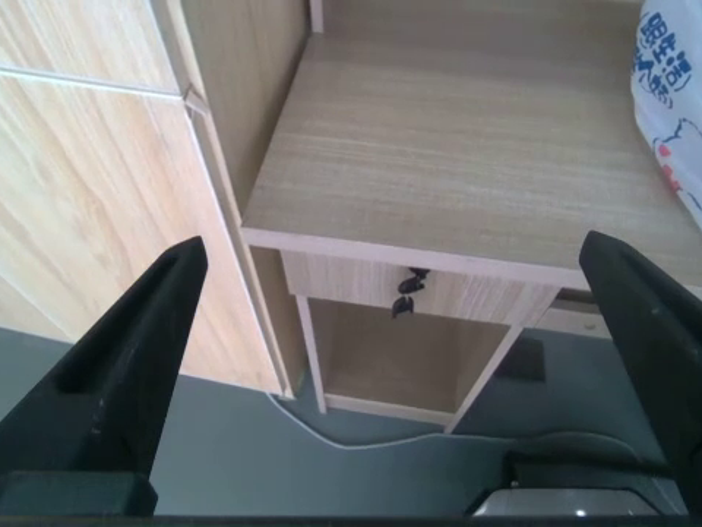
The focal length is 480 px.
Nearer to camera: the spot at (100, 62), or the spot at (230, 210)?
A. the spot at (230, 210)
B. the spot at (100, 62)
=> B. the spot at (100, 62)
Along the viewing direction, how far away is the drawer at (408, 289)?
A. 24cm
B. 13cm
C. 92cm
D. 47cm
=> D. 47cm
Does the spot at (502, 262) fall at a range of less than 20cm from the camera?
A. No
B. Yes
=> A. No
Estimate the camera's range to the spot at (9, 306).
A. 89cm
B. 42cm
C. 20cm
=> A. 89cm
